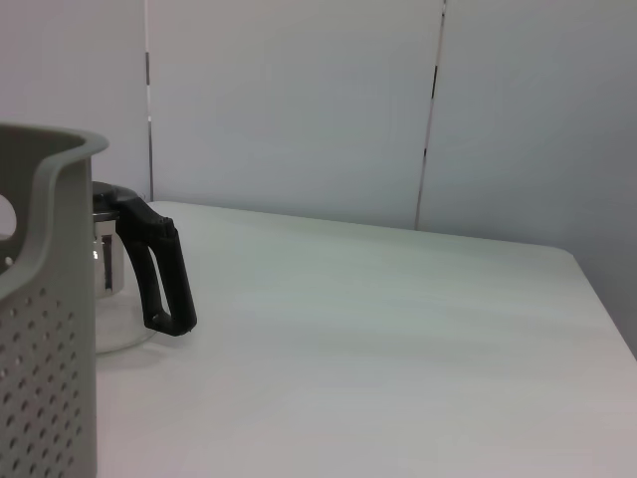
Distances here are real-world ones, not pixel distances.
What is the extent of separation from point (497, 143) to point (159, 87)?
18.36 inches

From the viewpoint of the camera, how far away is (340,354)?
506 millimetres

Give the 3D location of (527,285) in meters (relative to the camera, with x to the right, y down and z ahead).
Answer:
(0.240, 0.047, 0.682)

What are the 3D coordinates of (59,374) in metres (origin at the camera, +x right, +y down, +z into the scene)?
(-0.111, 0.058, 0.270)

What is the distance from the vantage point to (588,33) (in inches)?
29.45

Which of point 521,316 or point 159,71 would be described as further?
point 159,71

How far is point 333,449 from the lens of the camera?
0.388 meters

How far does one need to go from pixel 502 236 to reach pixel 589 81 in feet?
0.741

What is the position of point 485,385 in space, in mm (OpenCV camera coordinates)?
(135, 111, 476)

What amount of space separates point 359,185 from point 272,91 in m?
0.177

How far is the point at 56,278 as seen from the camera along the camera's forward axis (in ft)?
0.845

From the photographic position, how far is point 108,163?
859 mm

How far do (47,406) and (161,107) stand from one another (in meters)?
0.658

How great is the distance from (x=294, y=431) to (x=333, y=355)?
0.109 metres

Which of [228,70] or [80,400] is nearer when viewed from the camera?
[80,400]

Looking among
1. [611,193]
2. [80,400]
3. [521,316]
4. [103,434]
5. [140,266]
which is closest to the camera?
[80,400]

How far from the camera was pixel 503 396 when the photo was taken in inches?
18.27

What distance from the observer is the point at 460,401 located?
0.452 m

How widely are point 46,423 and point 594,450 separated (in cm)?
34.1

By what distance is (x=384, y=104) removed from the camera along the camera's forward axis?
31.97 inches

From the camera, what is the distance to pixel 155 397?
43.1cm

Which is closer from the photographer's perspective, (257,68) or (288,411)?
(288,411)

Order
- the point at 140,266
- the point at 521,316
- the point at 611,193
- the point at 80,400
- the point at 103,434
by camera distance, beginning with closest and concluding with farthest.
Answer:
1. the point at 80,400
2. the point at 103,434
3. the point at 140,266
4. the point at 521,316
5. the point at 611,193
